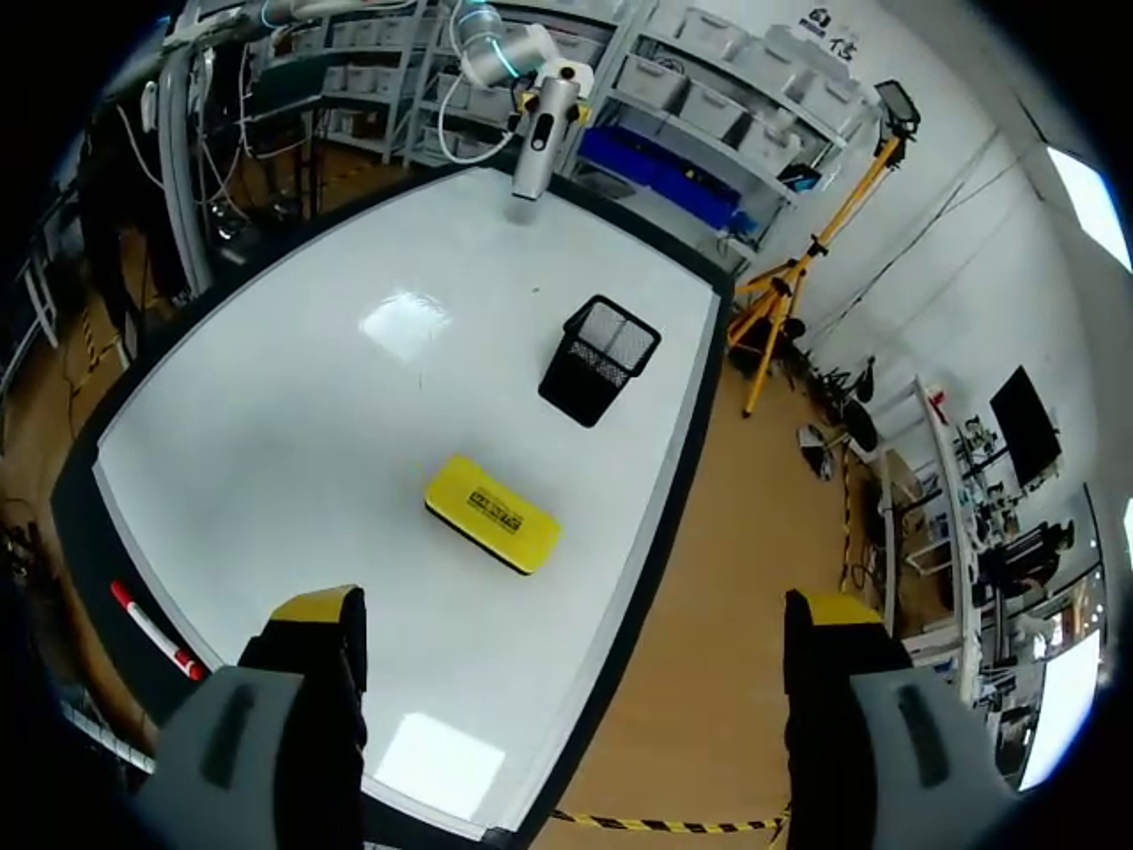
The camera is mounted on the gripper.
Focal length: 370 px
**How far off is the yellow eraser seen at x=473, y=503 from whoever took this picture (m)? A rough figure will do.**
0.28 metres.

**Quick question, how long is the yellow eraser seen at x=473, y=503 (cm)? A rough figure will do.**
11 centimetres.

